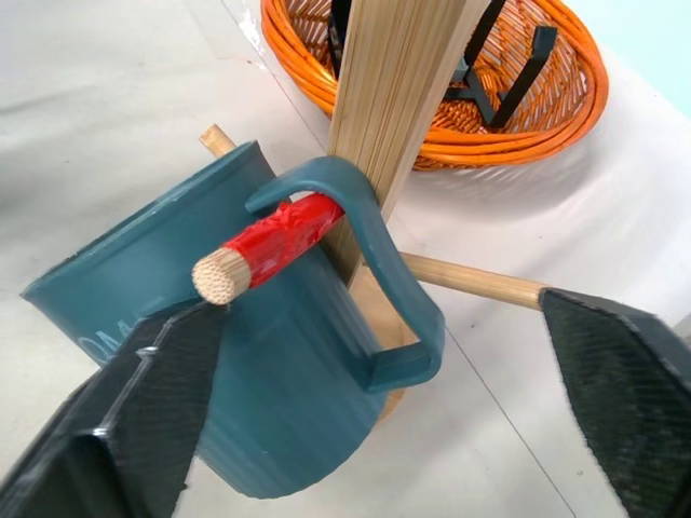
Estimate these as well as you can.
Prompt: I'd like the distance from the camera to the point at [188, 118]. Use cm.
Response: 30.6 cm

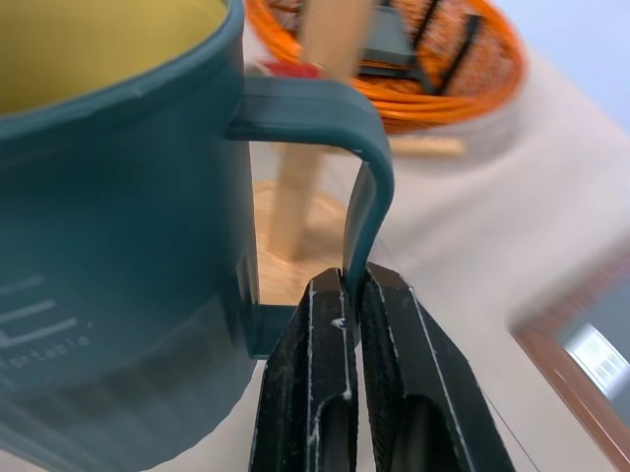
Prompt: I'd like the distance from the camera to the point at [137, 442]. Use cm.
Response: 9.9 cm

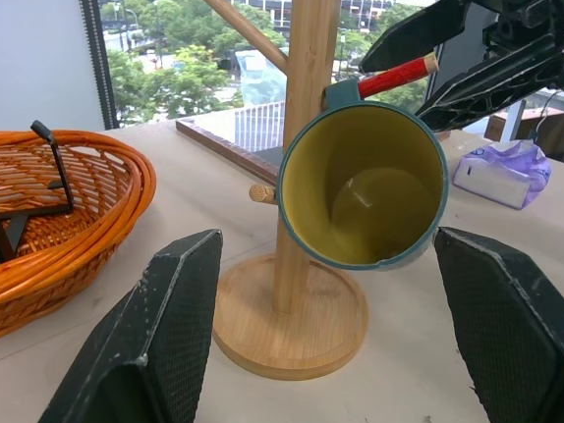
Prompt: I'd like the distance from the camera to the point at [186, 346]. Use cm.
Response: 7.2 cm

